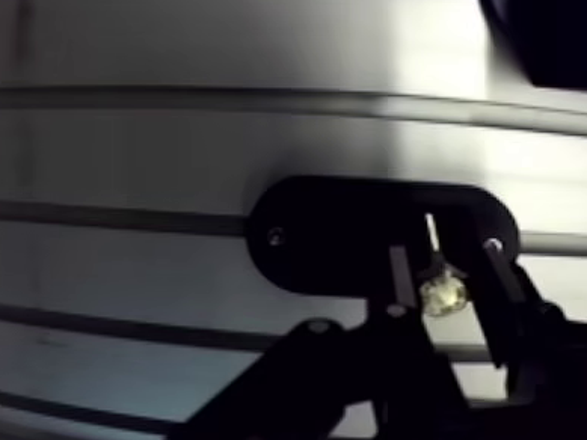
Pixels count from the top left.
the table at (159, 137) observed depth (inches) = 8.8
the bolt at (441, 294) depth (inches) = 7.1
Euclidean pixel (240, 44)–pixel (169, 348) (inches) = 5.1
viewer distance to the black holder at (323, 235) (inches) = 8.4
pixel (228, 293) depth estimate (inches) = 9.3
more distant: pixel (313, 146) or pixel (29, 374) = pixel (29, 374)
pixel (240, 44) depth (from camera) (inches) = 8.3
